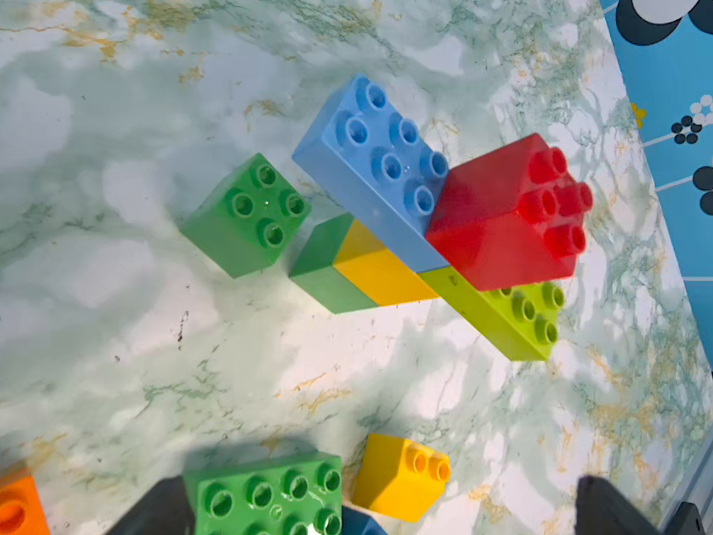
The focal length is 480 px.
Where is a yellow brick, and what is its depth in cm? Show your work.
Pixel: (404, 471)
Edge pixels: (360, 466), (443, 491)
Size in the image = sqrt((443 - 360)**2 + (491 - 466)**2) = 87 px
Actual size ~ 4.1 cm
Depth = focal length * actual size / size in the image = 480 * 4.1 / 87 = 22.6 cm
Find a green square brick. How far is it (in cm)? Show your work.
Pixel: (314, 273)
Edge pixels: (316, 227), (339, 312)
Size in the image = sqrt((339 - 316)**2 + (312 - 227)**2) = 88 px
Actual size ~ 4.1 cm
Depth = focal length * actual size / size in the image = 480 * 4.1 / 88 = 22.4 cm
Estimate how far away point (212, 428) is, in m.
0.20
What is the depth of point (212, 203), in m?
0.19
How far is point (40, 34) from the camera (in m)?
0.19
